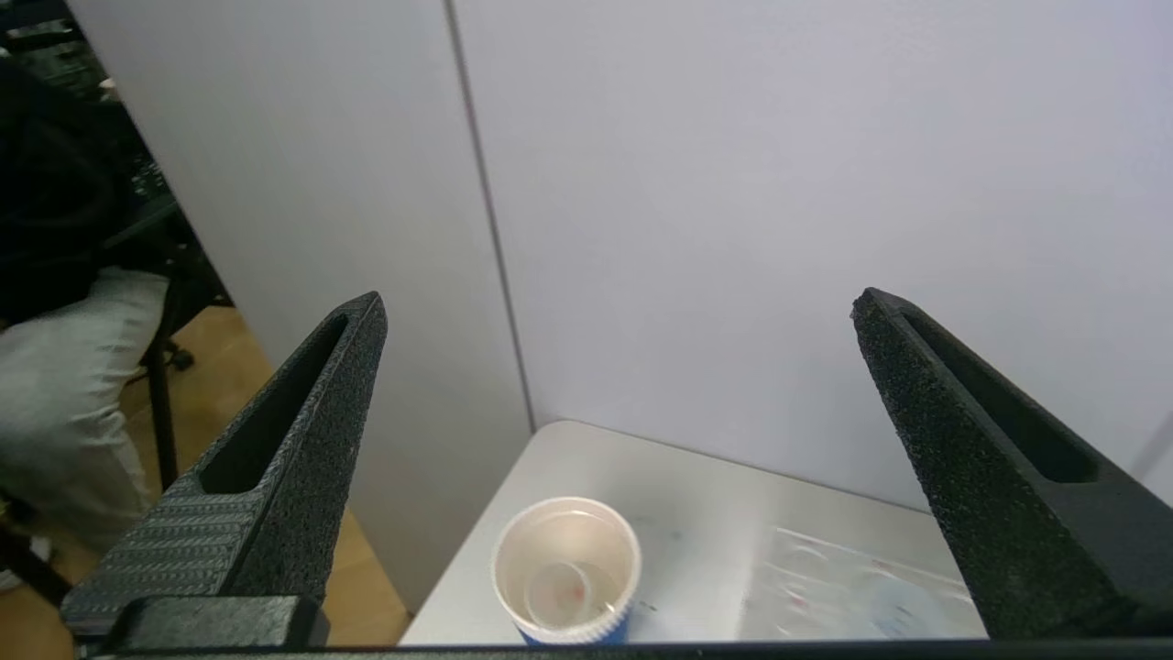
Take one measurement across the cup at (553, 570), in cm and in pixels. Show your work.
Actual span ~ 8.5 cm
Edges: (491, 571), (641, 570)
Span in the image = sqrt((641 - 491)**2 + (571 - 570)**2) = 150 px
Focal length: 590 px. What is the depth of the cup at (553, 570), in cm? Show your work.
Depth = focal length * actual span / span in the image = 590 * 8.5 / 150 = 33.4 cm
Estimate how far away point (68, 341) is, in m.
1.01
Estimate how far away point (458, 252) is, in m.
0.49
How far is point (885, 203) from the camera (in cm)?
32.0
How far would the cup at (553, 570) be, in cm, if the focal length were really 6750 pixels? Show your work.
Depth = focal length * actual span / span in the image = 6750 * 8.5 / 150 = 382.5 cm
